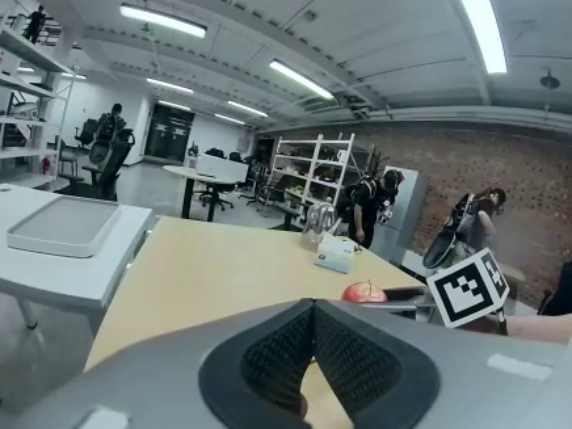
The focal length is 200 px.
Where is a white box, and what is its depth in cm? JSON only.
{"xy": [335, 253], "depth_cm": 69.5}
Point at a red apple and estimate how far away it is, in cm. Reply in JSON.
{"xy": [364, 291], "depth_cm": 29.7}
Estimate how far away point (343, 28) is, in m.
1.86
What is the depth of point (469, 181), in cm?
235.7
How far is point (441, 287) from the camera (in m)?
0.19
